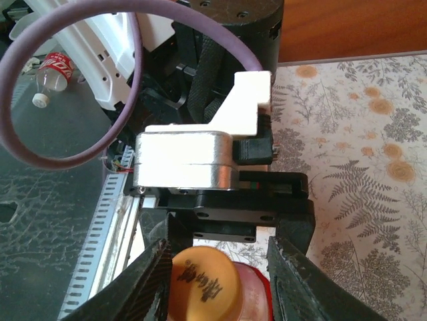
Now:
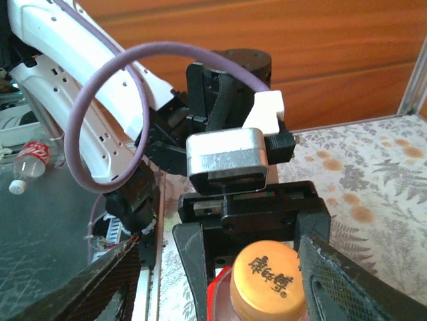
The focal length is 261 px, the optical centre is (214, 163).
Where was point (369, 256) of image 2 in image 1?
[395, 219]
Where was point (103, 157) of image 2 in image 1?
[104, 79]
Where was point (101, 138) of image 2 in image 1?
[101, 57]
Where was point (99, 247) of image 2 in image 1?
[112, 170]
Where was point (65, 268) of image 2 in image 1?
[80, 185]
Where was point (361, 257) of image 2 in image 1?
[384, 219]
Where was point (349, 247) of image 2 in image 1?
[374, 206]
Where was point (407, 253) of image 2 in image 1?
out of view
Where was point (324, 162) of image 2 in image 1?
[371, 102]
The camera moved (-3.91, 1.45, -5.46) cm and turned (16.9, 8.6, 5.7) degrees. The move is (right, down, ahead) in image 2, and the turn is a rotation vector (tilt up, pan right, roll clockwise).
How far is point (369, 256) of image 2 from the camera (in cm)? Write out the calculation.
In image 1: (395, 219)
Lens distortion: small
With the camera's turn undone = (395, 219) rotated by (-16.9, -8.6, -5.7) degrees = (365, 280)
Parallax in y = 280 - 256 = 24 px
Pixels from centre = 280 - 163 = 117 px
Depth = (focal length * move down - pixels from centre * move ahead) / parallax = (261 * 1.45 - 117 * (-5.46)) / 24 = (378.45 - (-638.82)) / 24 = 1017.27 / 24 = 42.4 cm
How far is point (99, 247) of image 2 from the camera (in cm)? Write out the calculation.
In image 1: (112, 170)
Lens distortion: small
With the camera's turn undone = (112, 170) rotated by (-16.9, -8.6, -5.7) degrees = (61, 268)
Parallax in x = 61 - 99 = -38 px
Pixels from centre = 61 - 214 = -153 px
Depth = (focal length * move right - pixels from centre * move ahead) / parallax = (261 * (-3.91) - (-153) * (-5.46)) / (-38) = (-1020.51 - 835.38) / (-38) = -1855.89 / (-38) = 48.8 cm
